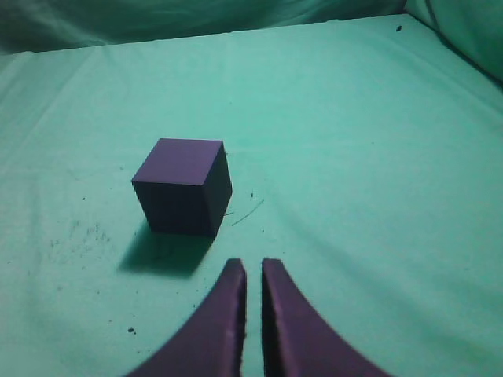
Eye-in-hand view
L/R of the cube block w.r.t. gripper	left
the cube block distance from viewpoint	27.7 centimetres
